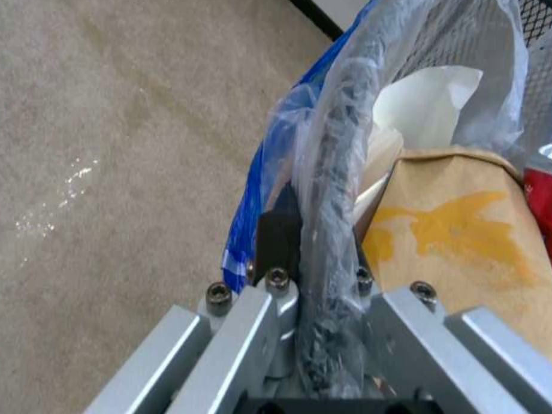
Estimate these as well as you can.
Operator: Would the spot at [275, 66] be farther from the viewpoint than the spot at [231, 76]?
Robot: yes
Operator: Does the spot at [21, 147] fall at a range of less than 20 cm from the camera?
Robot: no
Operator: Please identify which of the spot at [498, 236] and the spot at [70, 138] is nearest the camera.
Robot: the spot at [498, 236]
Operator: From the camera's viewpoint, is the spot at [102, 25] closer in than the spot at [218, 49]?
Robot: yes
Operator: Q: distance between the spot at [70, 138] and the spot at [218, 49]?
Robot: 44.6 cm
